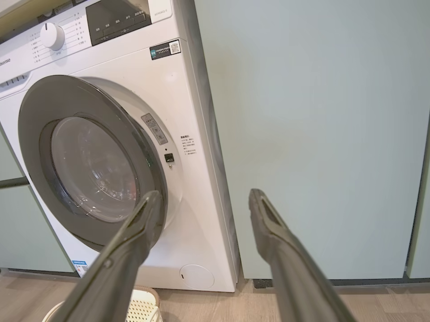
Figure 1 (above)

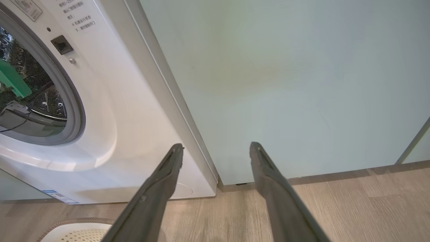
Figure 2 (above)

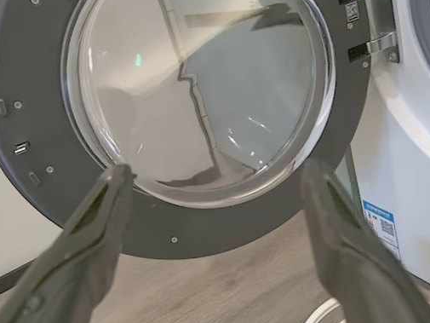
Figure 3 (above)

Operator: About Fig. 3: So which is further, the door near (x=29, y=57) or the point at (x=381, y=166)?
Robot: The point at (x=381, y=166) is the more distant one.
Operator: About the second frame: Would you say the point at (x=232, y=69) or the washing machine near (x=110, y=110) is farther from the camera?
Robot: It would be the washing machine near (x=110, y=110).
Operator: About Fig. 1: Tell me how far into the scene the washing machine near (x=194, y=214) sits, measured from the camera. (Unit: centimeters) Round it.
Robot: The washing machine near (x=194, y=214) sits about 59 cm away.
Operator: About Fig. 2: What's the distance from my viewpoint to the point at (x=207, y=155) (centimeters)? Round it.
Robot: It's roughly 35 cm from the lens.
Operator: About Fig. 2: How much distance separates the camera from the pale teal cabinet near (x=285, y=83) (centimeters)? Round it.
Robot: Estimated at 23 cm.
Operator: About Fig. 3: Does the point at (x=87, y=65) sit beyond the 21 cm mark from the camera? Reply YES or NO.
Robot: YES.
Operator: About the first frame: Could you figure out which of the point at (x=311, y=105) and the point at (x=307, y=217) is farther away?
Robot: That's the point at (x=307, y=217).
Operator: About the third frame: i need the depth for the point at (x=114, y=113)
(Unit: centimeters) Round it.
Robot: Estimated at 43 cm.
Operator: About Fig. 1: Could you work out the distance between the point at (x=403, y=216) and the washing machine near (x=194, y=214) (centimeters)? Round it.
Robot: About 49 cm apart.
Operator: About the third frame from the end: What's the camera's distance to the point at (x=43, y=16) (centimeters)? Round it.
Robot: Roughly 50 cm from the viewpoint.
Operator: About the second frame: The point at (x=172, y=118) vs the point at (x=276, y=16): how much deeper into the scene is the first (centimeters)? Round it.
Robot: Something like 10 cm.
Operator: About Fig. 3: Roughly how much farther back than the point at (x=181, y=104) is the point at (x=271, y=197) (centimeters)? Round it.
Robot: The gap is 8 cm.
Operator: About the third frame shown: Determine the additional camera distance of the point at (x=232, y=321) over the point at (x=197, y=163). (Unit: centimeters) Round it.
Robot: Around 29 cm, I think.
